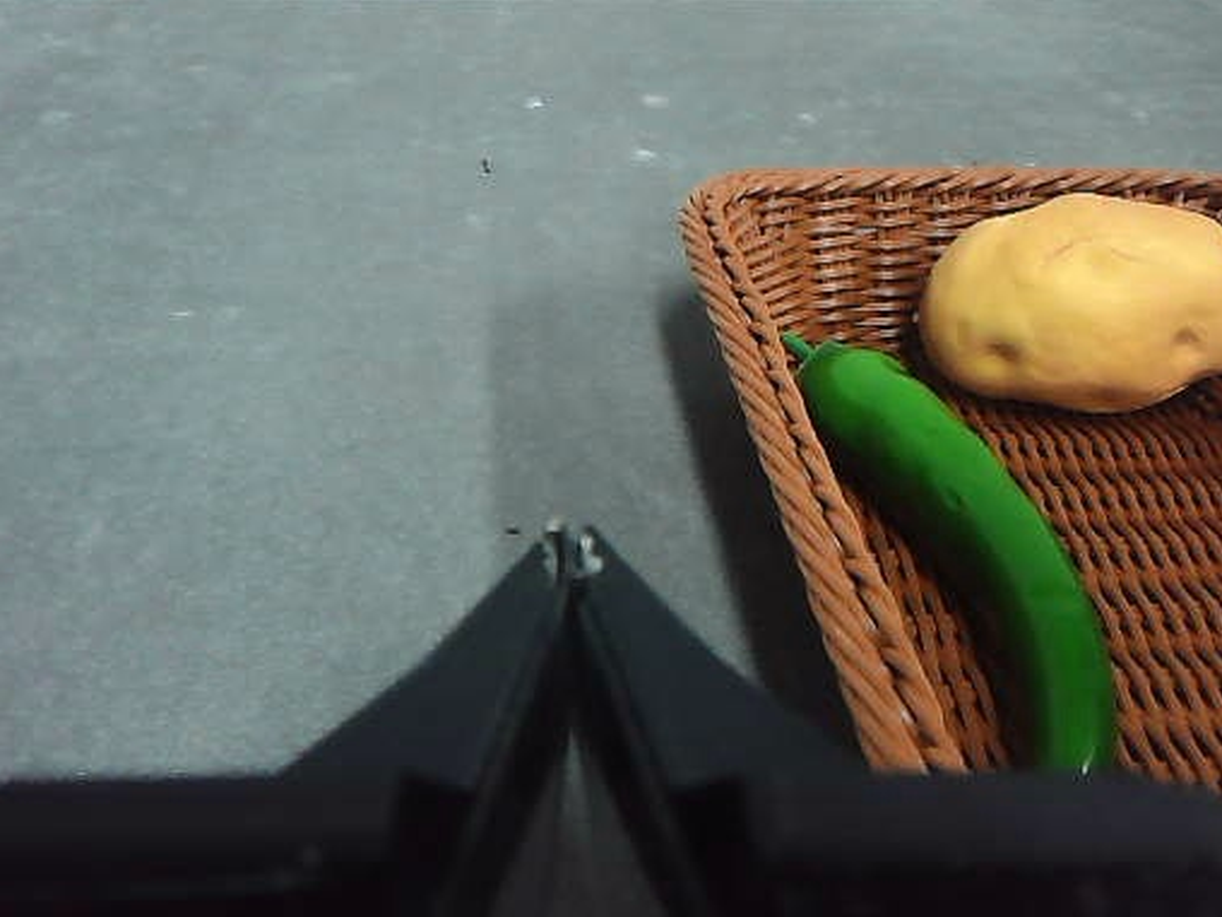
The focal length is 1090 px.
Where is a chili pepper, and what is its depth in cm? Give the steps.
Position in the image: (924, 468)
Edge pixels: (849, 348), (1113, 751)
Size in pixels = √((1113 − 849)² + (751 − 348)²) = 482 px
True size ≈ 12.2 cm
Distance = focal length × true size / size in pixels = 1090 × 12.2 / 482 = 27.6 cm
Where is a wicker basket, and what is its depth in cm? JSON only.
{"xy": [1187, 499], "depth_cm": 30.3}
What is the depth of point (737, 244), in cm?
34.2
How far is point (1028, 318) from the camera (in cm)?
30.7
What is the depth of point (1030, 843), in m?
0.05
